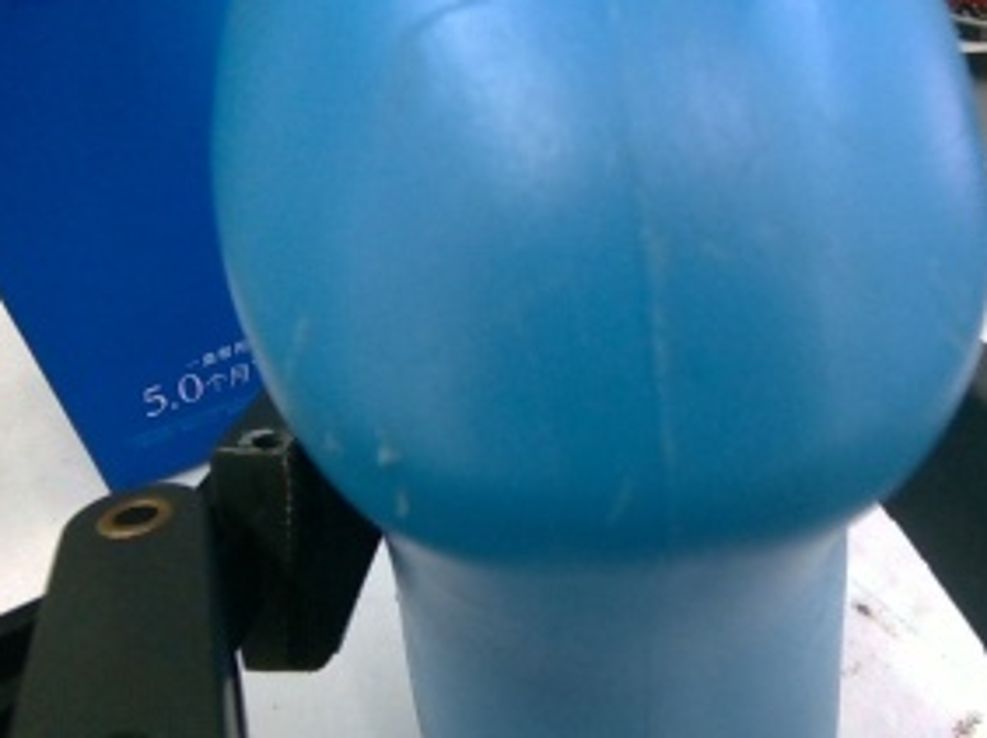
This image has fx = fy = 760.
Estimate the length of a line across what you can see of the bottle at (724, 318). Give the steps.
Real size ≈ 5.6 cm
Edges: (243, 318), (985, 318)
Size in pixels = 985 - 243 = 742 px
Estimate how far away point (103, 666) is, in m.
0.050
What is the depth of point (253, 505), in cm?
7.3
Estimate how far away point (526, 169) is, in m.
0.047
